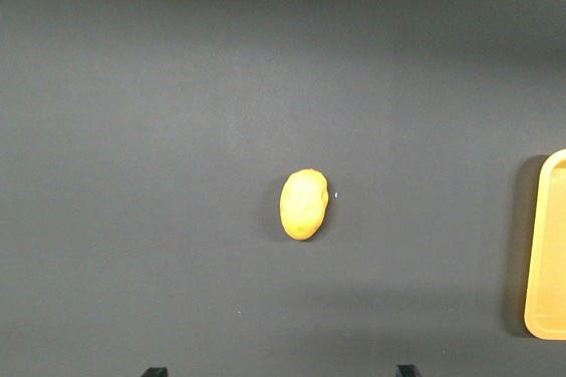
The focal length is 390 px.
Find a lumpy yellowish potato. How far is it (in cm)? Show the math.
Location: (303, 196)
Edge pixels: (294, 237), (312, 168)
Apparent size = √((312 - 294)² + (237 - 168)²) = 71 px
True size ≈ 9.2 cm
Depth = focal length × true size / apparent size = 390 × 9.2 / 71 = 50.5 cm
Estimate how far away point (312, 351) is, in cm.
57.0
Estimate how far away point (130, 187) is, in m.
0.54
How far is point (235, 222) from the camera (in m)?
0.55
